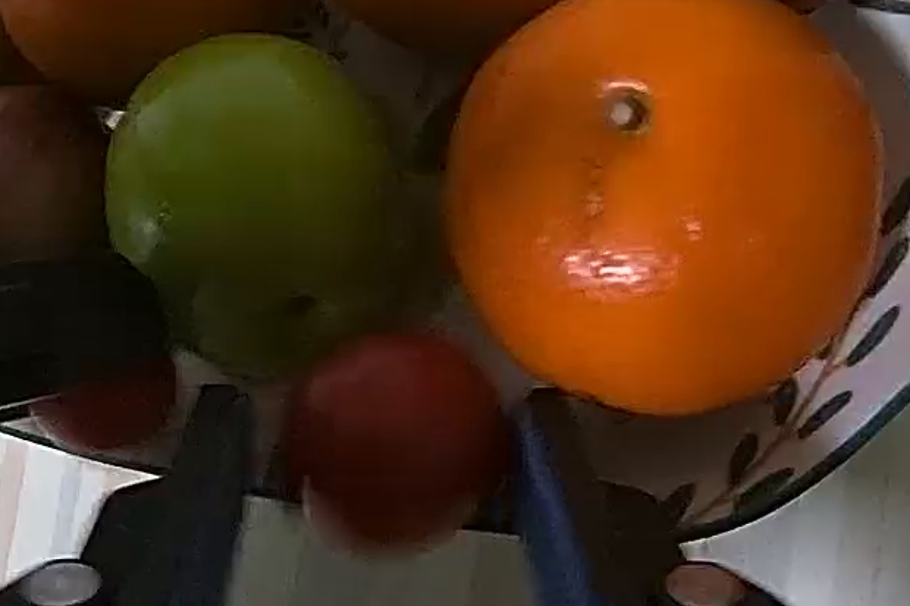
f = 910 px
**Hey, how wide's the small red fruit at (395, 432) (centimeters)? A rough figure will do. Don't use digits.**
Three centimetres

